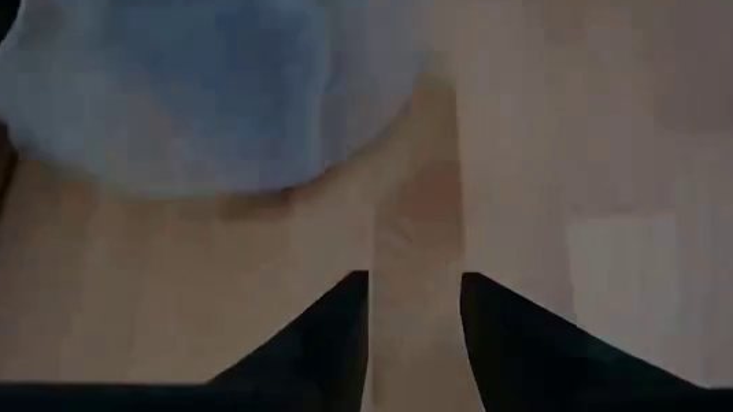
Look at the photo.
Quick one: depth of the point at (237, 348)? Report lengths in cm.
21.6
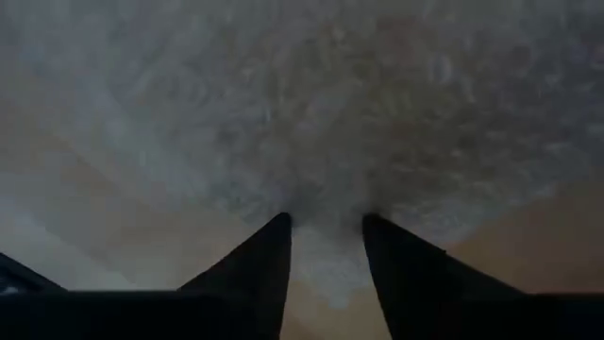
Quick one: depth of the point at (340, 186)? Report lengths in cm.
10.0
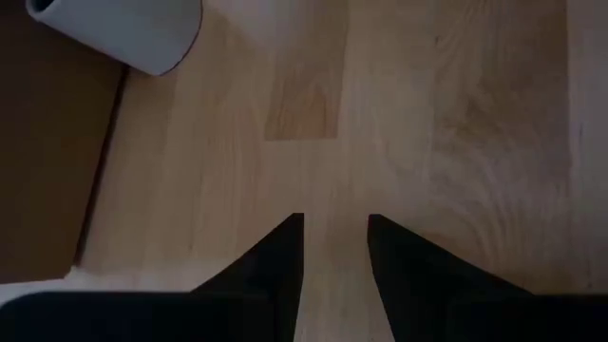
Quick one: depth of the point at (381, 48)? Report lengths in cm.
14.6
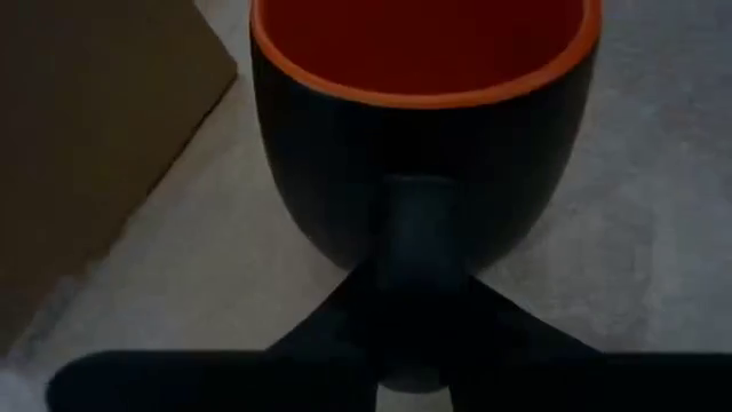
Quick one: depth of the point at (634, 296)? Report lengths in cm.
14.4
